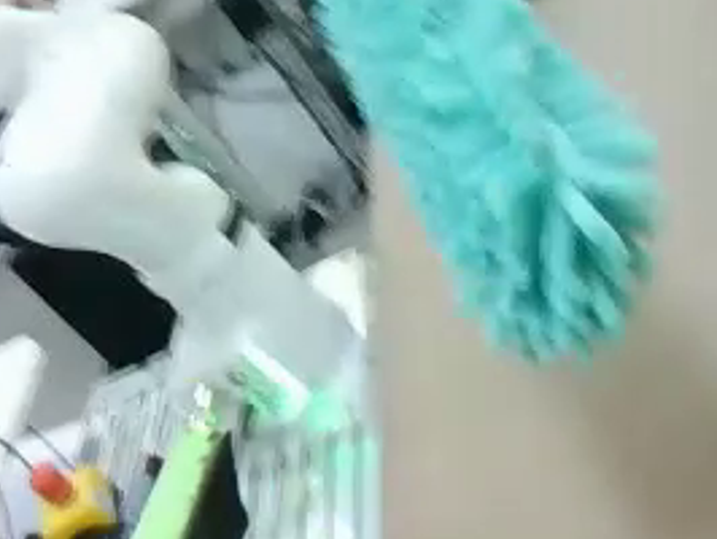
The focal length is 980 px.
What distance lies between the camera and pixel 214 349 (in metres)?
0.932

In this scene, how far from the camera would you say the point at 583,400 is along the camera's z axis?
0.596 metres

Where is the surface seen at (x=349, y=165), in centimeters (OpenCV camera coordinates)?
(-2.6, -26.8, 251.9)

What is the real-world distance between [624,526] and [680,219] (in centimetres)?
23.5

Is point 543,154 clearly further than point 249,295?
No

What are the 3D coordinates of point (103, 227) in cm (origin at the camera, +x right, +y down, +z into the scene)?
(-21.4, -3.2, 79.8)

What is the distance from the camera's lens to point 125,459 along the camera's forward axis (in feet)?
3.481

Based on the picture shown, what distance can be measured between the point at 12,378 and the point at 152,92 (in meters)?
0.473

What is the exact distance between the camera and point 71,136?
0.757 m

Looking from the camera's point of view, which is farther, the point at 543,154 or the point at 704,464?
the point at 704,464

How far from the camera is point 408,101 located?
37.3cm

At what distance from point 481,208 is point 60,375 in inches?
122.94

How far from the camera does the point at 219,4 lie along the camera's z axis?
224.7 cm

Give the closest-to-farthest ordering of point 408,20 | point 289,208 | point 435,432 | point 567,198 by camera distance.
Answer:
point 567,198 → point 408,20 → point 435,432 → point 289,208

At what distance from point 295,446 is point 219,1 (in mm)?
1559

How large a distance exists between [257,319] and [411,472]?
0.321m

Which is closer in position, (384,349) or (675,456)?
(675,456)

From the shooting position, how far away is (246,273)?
0.902m

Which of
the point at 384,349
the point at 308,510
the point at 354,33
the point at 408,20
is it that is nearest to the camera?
the point at 408,20

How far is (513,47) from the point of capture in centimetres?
35.1

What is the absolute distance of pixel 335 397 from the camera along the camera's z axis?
3.099ft

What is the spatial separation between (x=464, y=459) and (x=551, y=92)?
338mm

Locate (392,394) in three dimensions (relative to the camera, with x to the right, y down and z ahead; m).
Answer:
(0.023, 0.090, 0.696)
